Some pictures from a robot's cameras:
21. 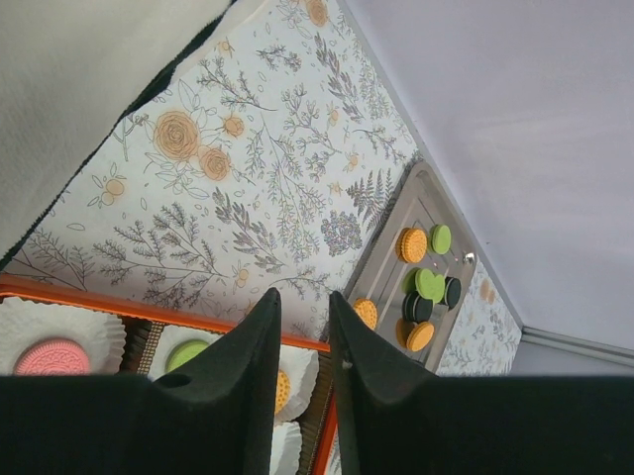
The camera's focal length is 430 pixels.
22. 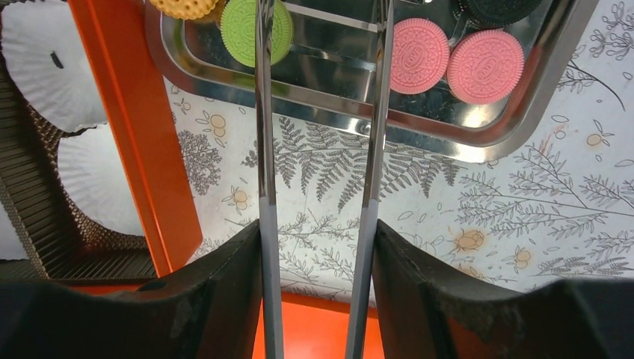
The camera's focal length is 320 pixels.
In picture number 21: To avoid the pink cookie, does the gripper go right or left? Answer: Right
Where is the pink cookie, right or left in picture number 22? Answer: Right
